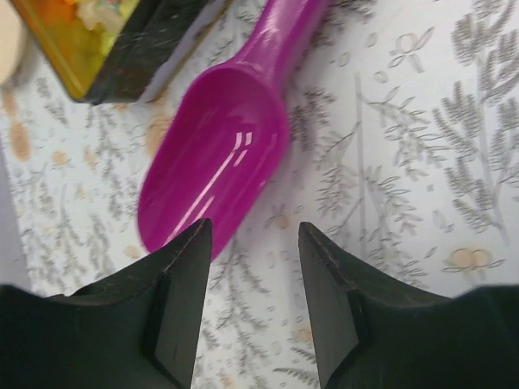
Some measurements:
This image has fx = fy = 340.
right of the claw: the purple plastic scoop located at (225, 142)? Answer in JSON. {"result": false}
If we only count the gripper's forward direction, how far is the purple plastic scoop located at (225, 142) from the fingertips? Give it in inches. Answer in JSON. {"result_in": 2.3}
